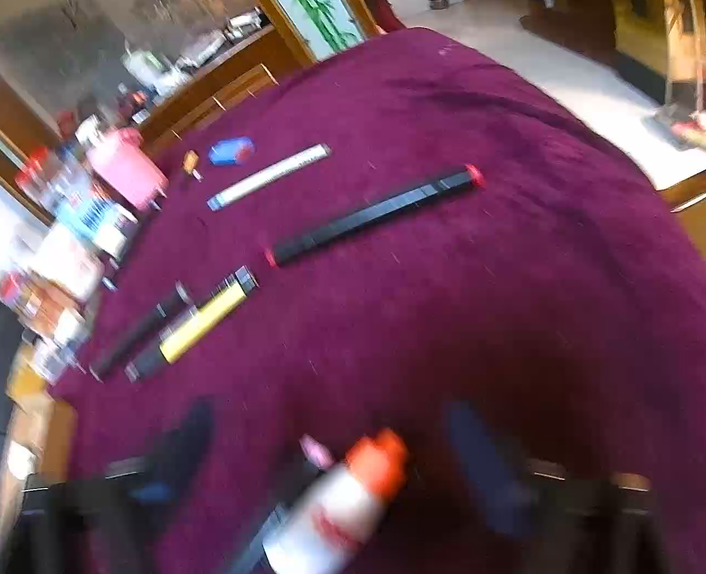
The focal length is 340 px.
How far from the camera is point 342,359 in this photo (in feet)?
0.57

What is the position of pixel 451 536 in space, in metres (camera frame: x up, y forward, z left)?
(-0.097, 0.102, -0.041)

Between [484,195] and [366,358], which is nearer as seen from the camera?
[366,358]

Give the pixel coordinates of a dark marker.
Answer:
(250,553)

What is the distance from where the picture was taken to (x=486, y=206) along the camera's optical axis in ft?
0.61

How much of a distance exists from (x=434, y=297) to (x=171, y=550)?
22.3 centimetres

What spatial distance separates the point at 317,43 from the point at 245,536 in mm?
1356

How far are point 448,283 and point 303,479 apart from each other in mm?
119

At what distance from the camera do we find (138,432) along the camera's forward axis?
208 mm

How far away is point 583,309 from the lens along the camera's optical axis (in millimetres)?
129

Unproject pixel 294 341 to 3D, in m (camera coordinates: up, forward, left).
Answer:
(-0.032, 0.193, 0.034)

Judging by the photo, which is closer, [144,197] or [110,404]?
[110,404]

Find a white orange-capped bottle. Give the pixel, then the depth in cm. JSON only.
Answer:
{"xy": [337, 509], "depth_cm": 10.6}

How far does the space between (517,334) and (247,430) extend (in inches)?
5.91

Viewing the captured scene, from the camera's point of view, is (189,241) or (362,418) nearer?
(362,418)

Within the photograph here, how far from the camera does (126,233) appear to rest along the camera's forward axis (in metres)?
0.47

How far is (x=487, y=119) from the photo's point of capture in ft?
0.75

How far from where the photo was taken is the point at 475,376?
5.43 inches

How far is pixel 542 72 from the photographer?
1.52 meters
